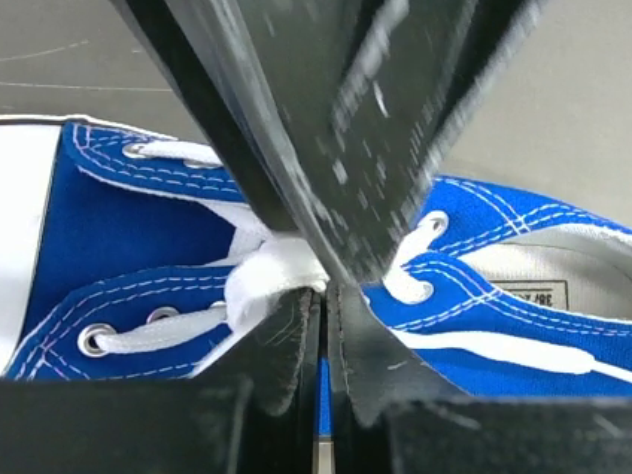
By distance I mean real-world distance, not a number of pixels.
<question>For the log: distance between the point at <64, 45> and the point at <438, 389>?</question>
<answer>~18.5 centimeters.</answer>
<question>Which one is closer to the lens, the point at <434, 225> or the point at <509, 99>, in this image?</question>
<answer>The point at <434, 225>.</answer>
<question>Depth reading at the point at <75, 261>?</question>
<answer>~14.9 centimeters.</answer>
<question>What's nearer the camera in this picture, the point at <64, 45> or the point at <447, 216>?</question>
<answer>The point at <447, 216>.</answer>
<question>Find the depth of the point at <438, 389>.</question>
<answer>~7.7 centimeters.</answer>
<question>Tell me the distance from the viewpoint to the point at <605, 33>.</question>
<answer>~26.2 centimeters.</answer>
